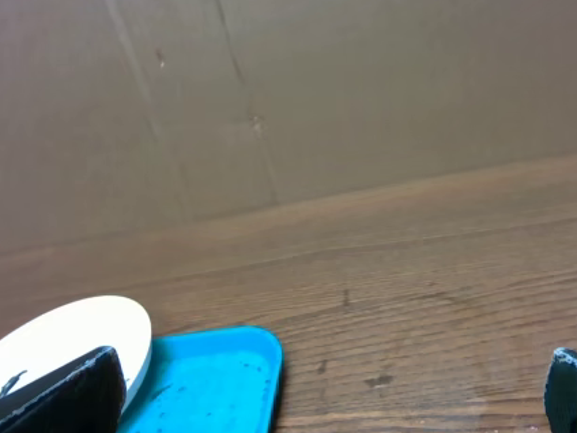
1. How far forward until the jaws are level with the white plate at pixel (105, 320)?
[A] 0.264 m
[B] 1.209 m
[C] 0.565 m
[A]
2. Which way is the white plate at pixel (105, 320) from the fingertips, left or right, and how far?
[A] 0.218 m to the left
[B] 0.218 m to the right
[A]
